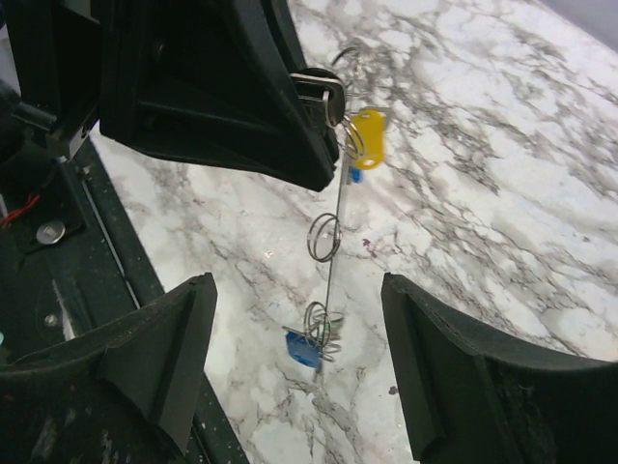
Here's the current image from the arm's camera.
Query: For this image, determine the depth of the spot at pixel <137, 140>. Answer in a sentence.
Result: The image puts the spot at pixel <137, 140> at a depth of 130 millimeters.
Query: Which of the two, the spot at pixel <337, 277> or the spot at pixel <362, 438>, is further from the camera? Answer in a sentence.
Result: As for the spot at pixel <337, 277> and the spot at pixel <362, 438>, the farther away is the spot at pixel <337, 277>.
Query: For this image, determine the depth of the spot at pixel <224, 341>. Answer in a sentence.
Result: Measured from the camera, the spot at pixel <224, 341> is 369 millimeters away.
Query: Identify the one closer to the camera: the spot at pixel <561, 141> or the spot at pixel <178, 103>. Answer in a sentence.
Result: When the spot at pixel <561, 141> and the spot at pixel <178, 103> are compared by distance to the camera, the closer is the spot at pixel <178, 103>.
Query: The spot at pixel <448, 200> is how far from the camera? Answer in a sentence.
Result: The depth of the spot at pixel <448, 200> is 440 millimeters.
Query: So how far is the spot at pixel <337, 277> from the spot at pixel <448, 200>? Answer in a sentence.
Result: The segment joining the spot at pixel <337, 277> and the spot at pixel <448, 200> has a length of 163 millimeters.
